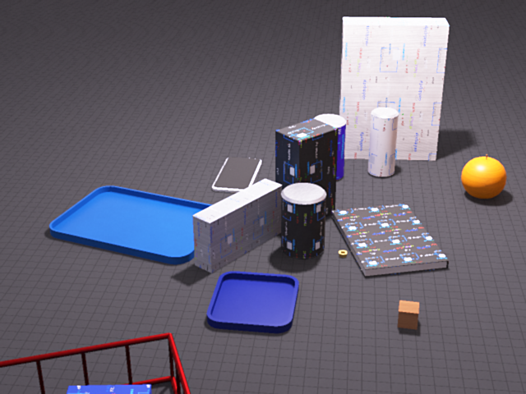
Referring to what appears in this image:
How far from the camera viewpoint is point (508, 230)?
4.746 feet

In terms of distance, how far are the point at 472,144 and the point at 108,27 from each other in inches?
54.13

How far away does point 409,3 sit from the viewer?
2.936 m

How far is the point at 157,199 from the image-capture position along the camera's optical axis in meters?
1.549

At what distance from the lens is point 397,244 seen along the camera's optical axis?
4.510 ft

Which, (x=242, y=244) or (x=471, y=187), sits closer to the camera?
(x=242, y=244)

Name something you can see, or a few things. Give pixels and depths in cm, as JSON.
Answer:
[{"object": "box", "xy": [237, 225], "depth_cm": 133.7}, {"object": "phone", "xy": [237, 175], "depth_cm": 163.6}]

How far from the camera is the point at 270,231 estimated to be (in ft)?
4.646

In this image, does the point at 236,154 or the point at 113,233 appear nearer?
the point at 113,233

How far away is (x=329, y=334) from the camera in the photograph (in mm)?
1175

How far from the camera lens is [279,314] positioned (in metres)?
1.214

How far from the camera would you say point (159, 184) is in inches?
63.78

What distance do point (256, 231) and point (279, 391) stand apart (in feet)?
1.228

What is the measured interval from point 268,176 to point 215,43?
96.5 centimetres

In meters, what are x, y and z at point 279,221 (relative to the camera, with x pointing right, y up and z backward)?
(0.029, -0.042, -1.427)

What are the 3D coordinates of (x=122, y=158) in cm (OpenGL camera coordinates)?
(-29.7, 8.1, -173.1)

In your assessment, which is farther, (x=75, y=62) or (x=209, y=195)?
(x=75, y=62)

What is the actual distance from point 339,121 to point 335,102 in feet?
1.490
